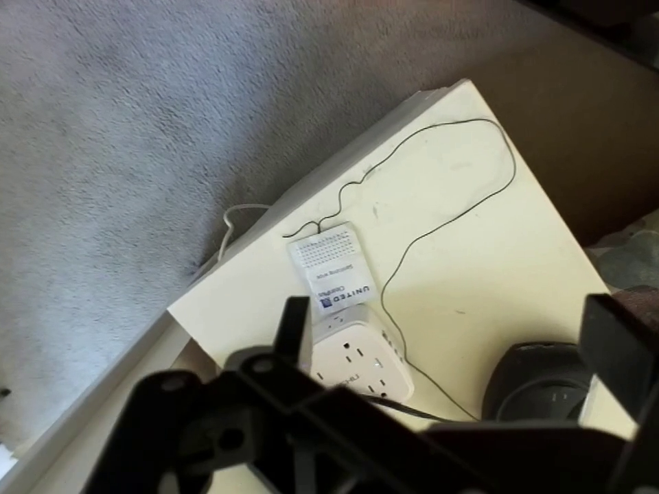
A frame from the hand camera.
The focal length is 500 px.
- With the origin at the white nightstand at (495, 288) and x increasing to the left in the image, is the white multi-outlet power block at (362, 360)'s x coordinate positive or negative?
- positive
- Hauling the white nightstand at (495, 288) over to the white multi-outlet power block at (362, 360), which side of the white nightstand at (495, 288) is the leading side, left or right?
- left
